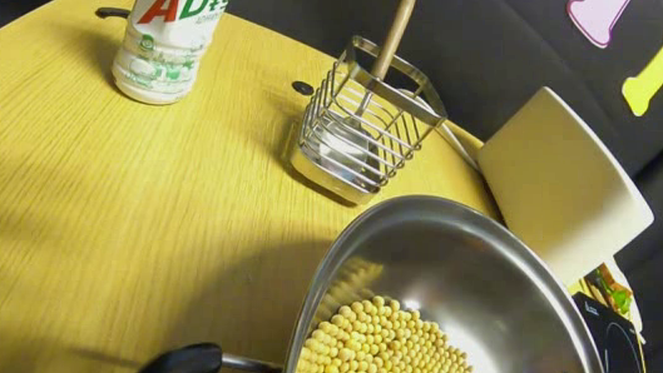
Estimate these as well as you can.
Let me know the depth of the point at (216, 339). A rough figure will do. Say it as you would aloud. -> Seventeen centimetres.
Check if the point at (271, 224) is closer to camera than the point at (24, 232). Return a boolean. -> False
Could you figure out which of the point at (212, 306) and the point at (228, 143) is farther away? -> The point at (228, 143).
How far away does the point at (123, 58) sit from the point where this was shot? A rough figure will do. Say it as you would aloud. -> Twenty-four centimetres.
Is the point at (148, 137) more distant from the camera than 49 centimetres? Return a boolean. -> False
